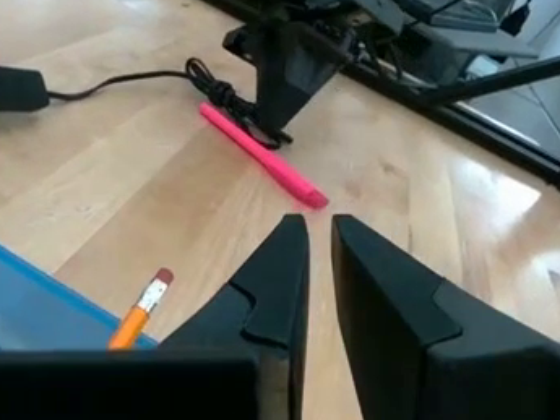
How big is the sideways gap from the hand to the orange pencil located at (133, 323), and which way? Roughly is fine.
Around 58 millimeters to the left.
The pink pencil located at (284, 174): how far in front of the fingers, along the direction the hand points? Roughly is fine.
That'd be 283 millimeters.
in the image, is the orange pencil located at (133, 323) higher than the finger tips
No.
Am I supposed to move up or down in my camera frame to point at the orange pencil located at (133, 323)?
It's down.
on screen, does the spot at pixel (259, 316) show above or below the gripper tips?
In the photo, the spot at pixel (259, 316) is below the gripper tips.
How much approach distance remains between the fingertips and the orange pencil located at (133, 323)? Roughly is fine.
About 60 millimeters, forward only.
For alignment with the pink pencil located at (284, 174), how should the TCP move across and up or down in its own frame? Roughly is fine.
Shift 4 millimeters to the right and 111 millimeters down.
